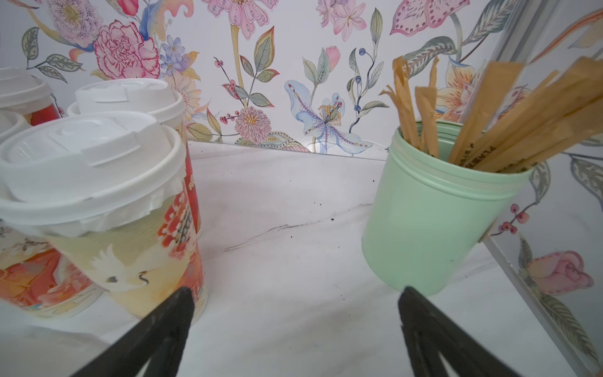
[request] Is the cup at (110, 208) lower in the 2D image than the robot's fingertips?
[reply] No.
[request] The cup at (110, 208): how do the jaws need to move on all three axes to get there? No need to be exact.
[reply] Head 9 cm to the left, 3 cm up and 2 cm forward.
